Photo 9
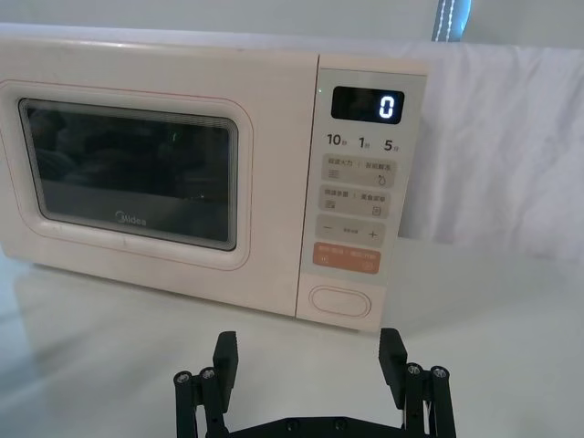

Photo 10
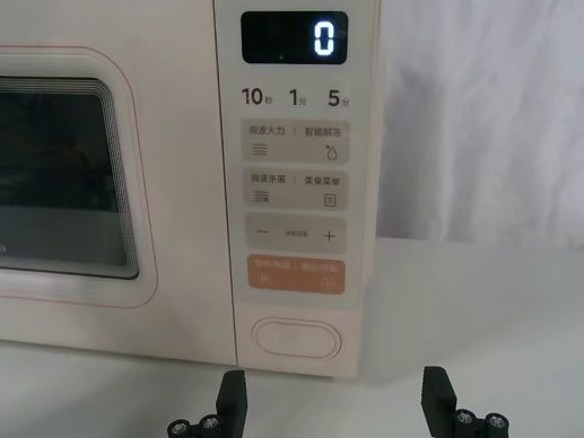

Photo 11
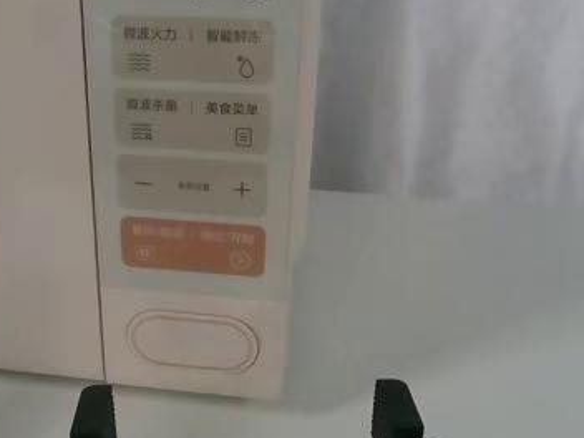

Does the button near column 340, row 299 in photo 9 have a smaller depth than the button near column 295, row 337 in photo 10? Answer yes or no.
No.
